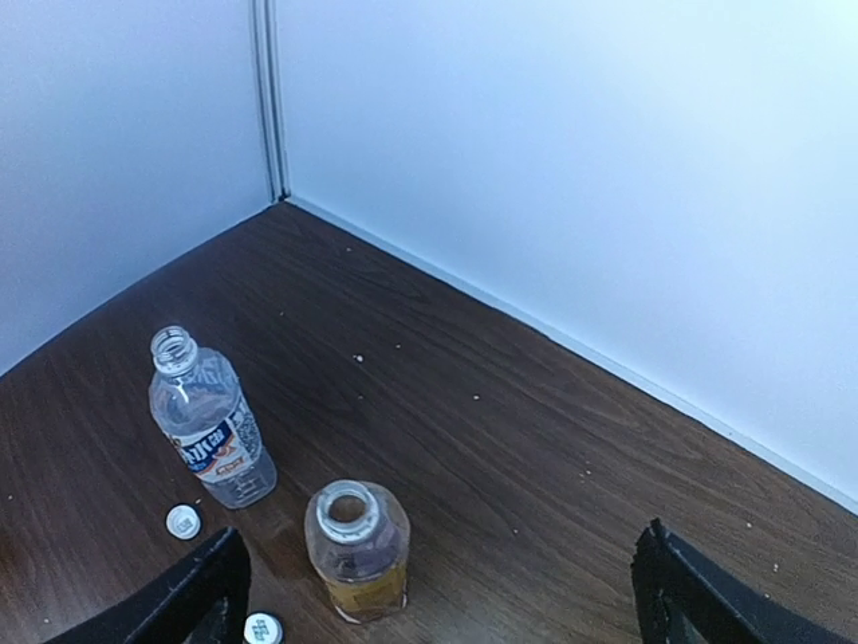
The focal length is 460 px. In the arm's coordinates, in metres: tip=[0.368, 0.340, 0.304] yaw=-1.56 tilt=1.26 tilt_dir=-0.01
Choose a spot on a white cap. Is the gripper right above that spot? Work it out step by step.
White cap: pixel (182, 519)
Going straight down, the gripper lands: below the image
Offset right in the image ≈ -0.219 m
Offset up in the image ≈ 0.103 m
Image right, in the arm's axes = (cos(yaw), sin(yaw)) = (cos(-1.56), sin(-1.56)) = (0.011, -1.000)
Image up, in the arm's axes = (-sin(yaw), cos(yaw)) = (1.000, 0.011)
Move = offset right × image right + offset up × image up = -0.219 × (0.011, -1.000) + 0.103 × (1.000, 0.011) = (0.101, 0.220) m
Goal = tip + move = (0.368, 0.340) + (0.101, 0.220) = (0.469, 0.560) m
Distance to move = √(0.101² + 0.220²) = 0.242 m
Lined up (within 0.02 m)? 0.242 ≥ 0.02, so no
